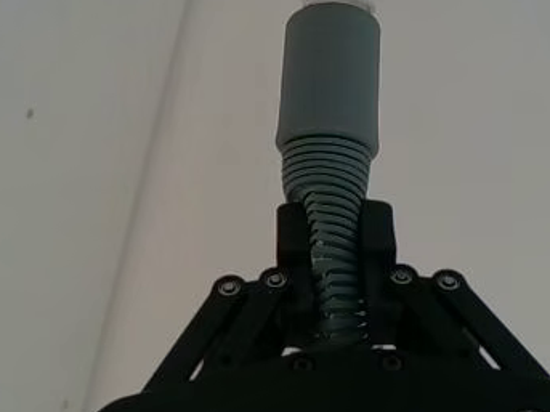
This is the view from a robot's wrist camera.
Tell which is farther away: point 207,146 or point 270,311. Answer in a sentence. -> It's point 207,146.
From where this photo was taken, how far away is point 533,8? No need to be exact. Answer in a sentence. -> It's 434 millimeters away.
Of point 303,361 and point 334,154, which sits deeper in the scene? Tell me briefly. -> Point 334,154, by depth.
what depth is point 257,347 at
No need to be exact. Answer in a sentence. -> It's about 140 millimeters away.
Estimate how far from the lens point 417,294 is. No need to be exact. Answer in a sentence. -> It's 148 millimeters away.
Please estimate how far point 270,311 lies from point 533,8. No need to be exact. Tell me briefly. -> About 381 millimeters, straight-line.
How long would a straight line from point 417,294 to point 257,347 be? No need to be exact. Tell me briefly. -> Somewhere around 39 millimeters.
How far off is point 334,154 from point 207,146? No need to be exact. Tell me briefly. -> Close to 327 millimeters.
